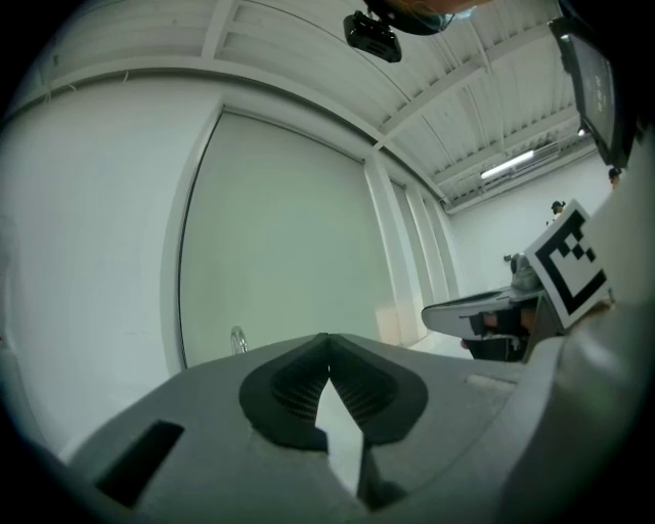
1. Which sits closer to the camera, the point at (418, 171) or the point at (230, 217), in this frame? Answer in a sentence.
Pretty sure it's the point at (230, 217).
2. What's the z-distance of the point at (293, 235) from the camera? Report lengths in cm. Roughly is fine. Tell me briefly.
Depth: 88 cm.
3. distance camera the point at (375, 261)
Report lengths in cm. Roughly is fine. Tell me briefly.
Somewhere near 129 cm.
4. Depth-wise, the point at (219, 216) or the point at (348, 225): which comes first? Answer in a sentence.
The point at (219, 216) is nearer the lens.
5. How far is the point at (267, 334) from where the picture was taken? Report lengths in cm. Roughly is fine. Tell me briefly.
Around 66 cm.
